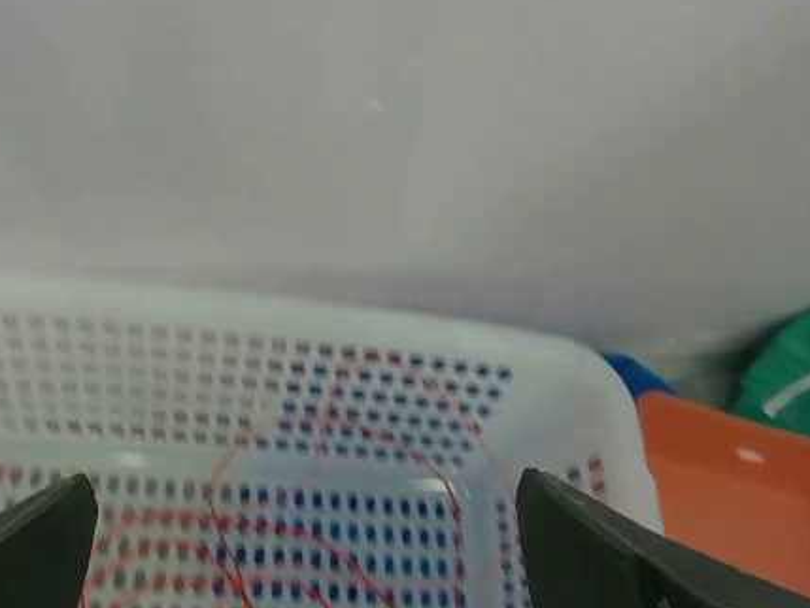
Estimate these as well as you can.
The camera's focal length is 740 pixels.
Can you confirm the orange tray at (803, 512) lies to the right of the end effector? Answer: yep
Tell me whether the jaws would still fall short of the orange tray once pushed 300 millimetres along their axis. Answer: nope
